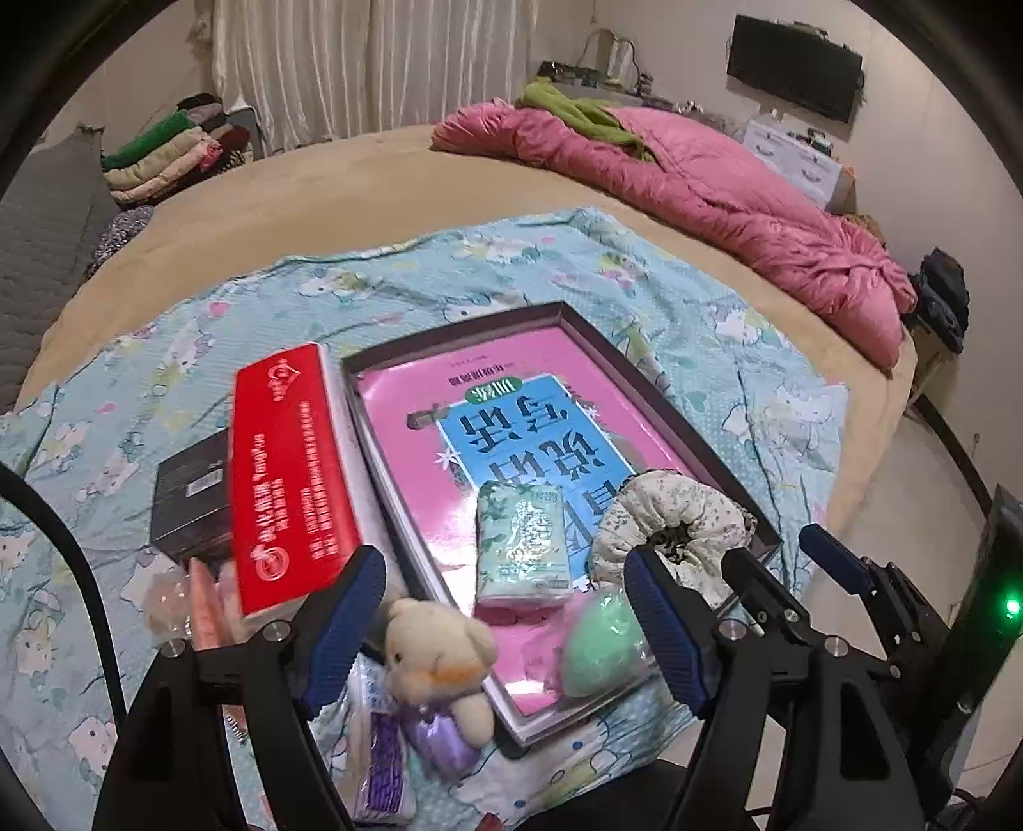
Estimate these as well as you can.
(1) Of the right or left border of the picture, which does the floral scrunchie sit nearer to?
Solution: Right
(2) If the picture were gradually cropped from its right side, which of the beige plush toy or the green sponge egg at (604, 642) would survive longer?
Solution: The beige plush toy
(3) If my eyes are on the beige plush toy and I'm where the camera is, should I glance left or right to spot the floral scrunchie?
Solution: Right
(4) If this photo were flipped upside down, would the floral scrunchie appear above the beige plush toy?
Solution: No
